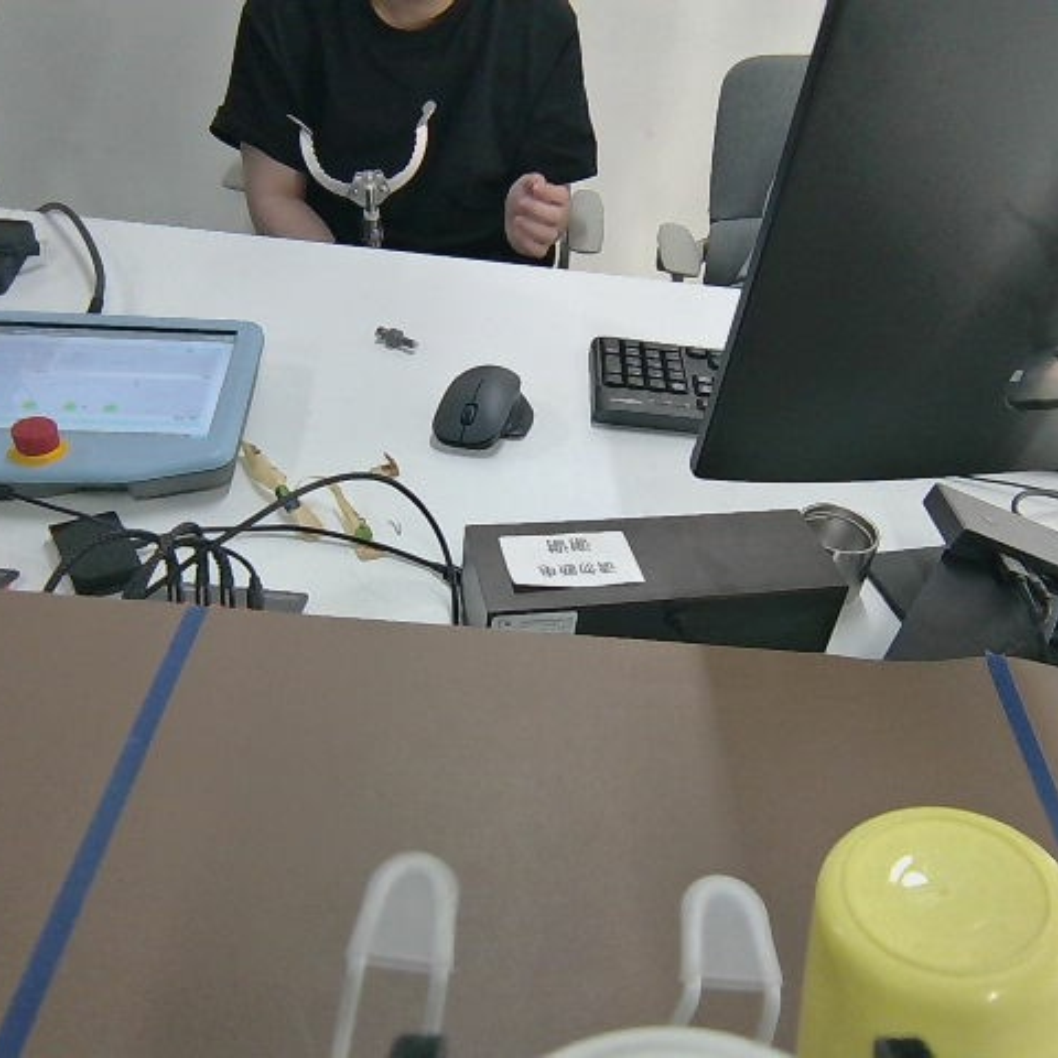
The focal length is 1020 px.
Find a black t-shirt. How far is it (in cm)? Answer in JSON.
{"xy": [497, 65], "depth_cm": 135.7}
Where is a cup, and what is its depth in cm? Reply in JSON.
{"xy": [849, 538], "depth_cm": 71.2}
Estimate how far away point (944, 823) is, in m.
0.239
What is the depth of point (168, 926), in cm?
36.2
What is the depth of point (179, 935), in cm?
36.0
